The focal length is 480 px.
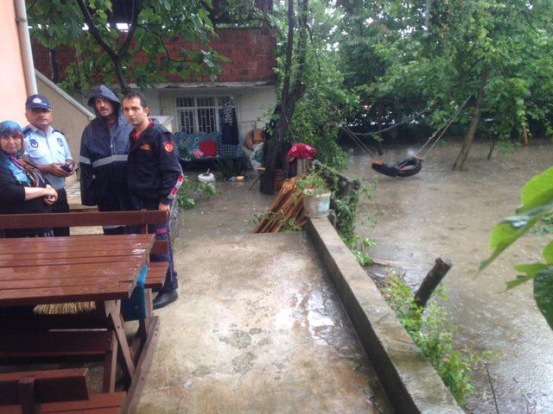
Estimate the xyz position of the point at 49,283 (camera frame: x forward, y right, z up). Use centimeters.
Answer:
(205, -98, -33)

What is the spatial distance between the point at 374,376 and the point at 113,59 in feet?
16.7

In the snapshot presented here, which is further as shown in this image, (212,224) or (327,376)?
(212,224)

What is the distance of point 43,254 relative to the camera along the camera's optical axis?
7.98ft

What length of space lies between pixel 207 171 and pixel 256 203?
3.19m

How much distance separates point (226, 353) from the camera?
295 cm

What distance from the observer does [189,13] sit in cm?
607

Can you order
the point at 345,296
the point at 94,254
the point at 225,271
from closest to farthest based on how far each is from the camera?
the point at 94,254, the point at 345,296, the point at 225,271

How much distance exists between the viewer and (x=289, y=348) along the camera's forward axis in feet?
9.80

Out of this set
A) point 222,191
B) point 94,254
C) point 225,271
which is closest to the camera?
point 94,254

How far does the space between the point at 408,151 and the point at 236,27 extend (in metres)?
7.20

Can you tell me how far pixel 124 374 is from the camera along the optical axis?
2.62 metres

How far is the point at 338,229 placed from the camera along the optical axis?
561cm

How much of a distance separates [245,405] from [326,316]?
3.44ft

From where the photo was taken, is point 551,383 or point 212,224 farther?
point 212,224

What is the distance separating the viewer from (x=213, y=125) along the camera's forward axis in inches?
529

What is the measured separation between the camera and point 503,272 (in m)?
6.12

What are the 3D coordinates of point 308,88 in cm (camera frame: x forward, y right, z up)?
(980, 65, 245)

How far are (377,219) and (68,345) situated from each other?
669 centimetres

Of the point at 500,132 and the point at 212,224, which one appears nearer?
the point at 212,224

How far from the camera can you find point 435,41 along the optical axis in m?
7.99

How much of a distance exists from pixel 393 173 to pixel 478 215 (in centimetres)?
260

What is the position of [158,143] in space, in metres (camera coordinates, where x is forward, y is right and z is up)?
(3.46, -0.86, 0.46)
